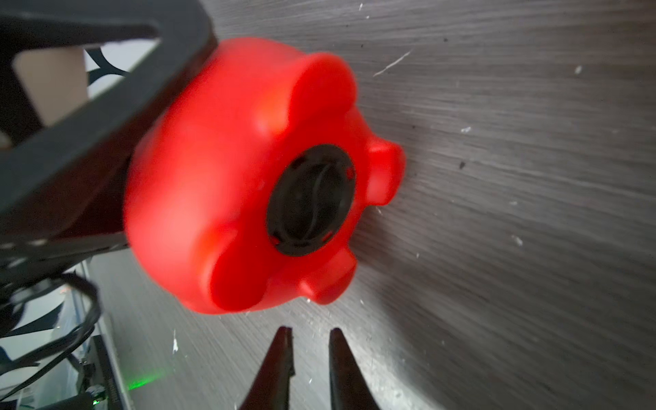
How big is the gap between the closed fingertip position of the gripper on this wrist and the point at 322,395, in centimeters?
6.5

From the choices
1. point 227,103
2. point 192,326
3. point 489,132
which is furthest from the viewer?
point 192,326

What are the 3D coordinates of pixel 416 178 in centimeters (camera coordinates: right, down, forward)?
(5.3, -1.4, 12.3)

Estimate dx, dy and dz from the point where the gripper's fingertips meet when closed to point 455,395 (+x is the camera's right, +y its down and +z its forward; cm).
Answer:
(6.0, 2.6, 0.5)

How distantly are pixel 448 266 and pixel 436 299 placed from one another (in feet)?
0.052

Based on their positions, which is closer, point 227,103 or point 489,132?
point 227,103

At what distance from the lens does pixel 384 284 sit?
124 mm

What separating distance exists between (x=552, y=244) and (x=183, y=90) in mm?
141

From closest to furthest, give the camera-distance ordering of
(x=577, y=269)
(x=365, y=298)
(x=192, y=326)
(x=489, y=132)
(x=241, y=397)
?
1. (x=577, y=269)
2. (x=489, y=132)
3. (x=365, y=298)
4. (x=241, y=397)
5. (x=192, y=326)

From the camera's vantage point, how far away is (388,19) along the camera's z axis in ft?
0.487

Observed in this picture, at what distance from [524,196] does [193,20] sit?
0.445ft

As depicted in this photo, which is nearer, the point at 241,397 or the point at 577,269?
the point at 577,269

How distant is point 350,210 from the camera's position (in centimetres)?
9.8

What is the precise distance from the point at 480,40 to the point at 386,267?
0.118 meters

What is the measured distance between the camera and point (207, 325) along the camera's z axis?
0.668ft

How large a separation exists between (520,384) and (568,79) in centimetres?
11.7

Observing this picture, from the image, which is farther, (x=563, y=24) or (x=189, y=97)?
(x=563, y=24)

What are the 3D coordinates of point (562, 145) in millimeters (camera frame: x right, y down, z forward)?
(100, -23, 93)

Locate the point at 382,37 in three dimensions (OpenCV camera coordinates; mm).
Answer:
(42, -102, 149)

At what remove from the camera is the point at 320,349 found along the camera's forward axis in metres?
0.139

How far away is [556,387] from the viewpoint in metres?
0.084

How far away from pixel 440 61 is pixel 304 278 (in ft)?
0.422

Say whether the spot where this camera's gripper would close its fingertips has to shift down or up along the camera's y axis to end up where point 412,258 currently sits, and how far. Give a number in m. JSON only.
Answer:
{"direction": "up", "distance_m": 0.026}

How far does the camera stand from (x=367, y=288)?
129mm

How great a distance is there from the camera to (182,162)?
0.064 meters

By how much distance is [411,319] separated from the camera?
0.376 ft

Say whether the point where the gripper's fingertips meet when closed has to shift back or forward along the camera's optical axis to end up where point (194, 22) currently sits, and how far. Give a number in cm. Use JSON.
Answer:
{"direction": "back", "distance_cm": 3.0}
